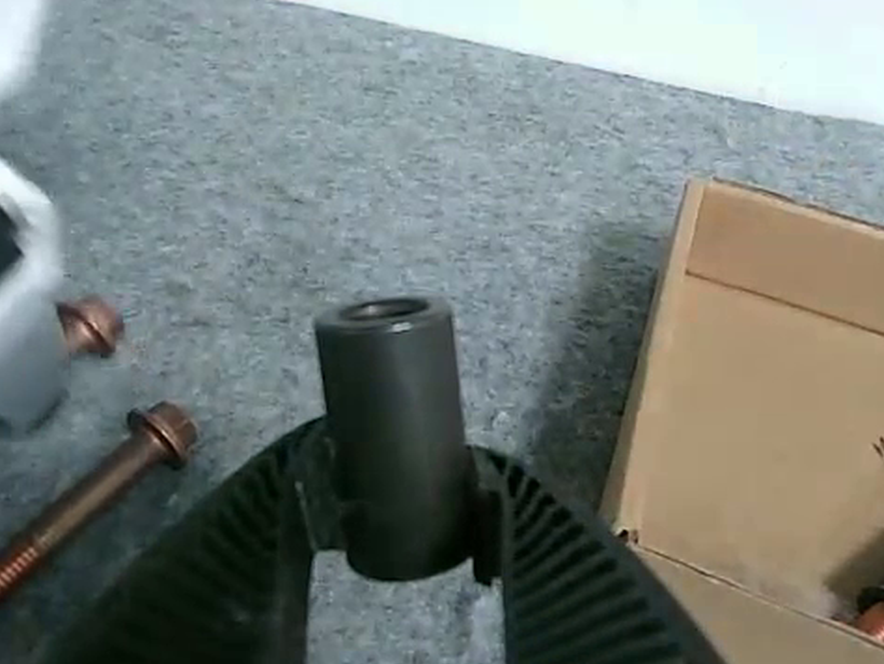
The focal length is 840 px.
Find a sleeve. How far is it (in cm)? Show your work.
Location: (386, 370)
Endpoints: (380, 298), (418, 579)
Size in the image = √((418 - 380)² + (579 - 298)²) = 284 px
Physical size ≈ 3.7 cm
Distance = focal length × physical size / size in the image = 840 × 3.7 / 284 = 10.9 cm
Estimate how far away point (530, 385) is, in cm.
26.8
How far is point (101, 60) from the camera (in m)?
0.38
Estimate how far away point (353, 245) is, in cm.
30.7
